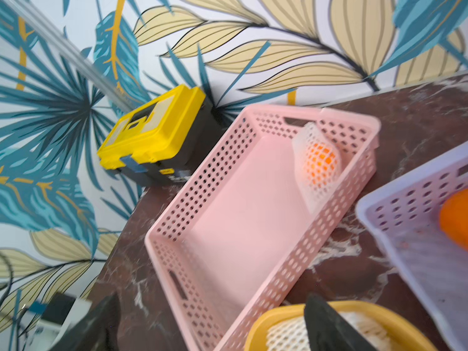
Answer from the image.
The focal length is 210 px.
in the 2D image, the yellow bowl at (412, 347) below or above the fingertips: below
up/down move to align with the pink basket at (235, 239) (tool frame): 170 millimeters down
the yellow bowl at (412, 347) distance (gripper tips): 188 millimeters
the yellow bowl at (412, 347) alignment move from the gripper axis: 159 millimeters right, 94 millimeters down
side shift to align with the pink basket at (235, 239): 44 millimeters right
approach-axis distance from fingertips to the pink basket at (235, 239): 246 millimeters
